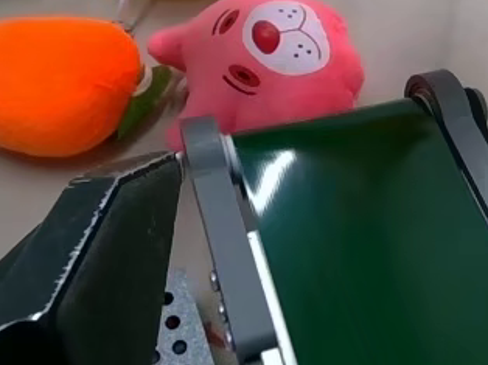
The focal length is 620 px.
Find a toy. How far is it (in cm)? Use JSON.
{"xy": [268, 56], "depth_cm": 27.2}
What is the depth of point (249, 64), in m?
0.271
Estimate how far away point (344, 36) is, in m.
0.301
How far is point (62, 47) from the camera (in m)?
0.272
